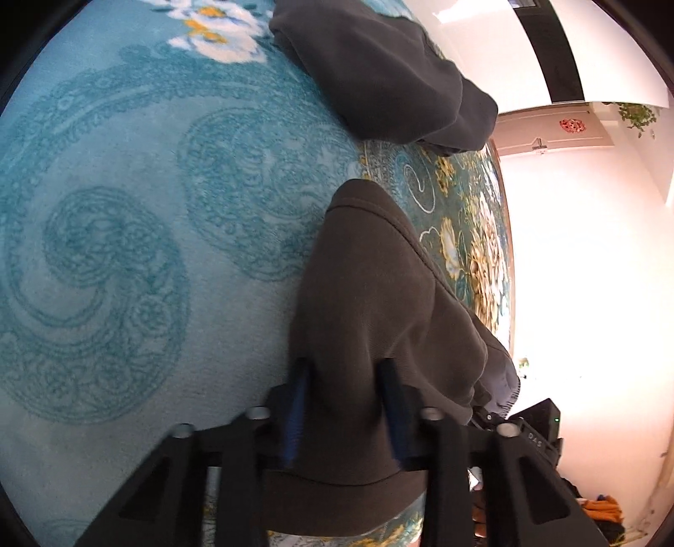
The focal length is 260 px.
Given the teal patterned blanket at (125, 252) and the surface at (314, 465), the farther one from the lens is the surface at (314, 465).
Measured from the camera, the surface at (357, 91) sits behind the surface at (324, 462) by 54mm.
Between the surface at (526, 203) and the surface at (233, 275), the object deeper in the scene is the surface at (526, 203).
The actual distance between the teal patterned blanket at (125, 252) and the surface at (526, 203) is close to 2899mm.
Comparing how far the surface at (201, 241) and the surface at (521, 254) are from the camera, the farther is the surface at (521, 254).
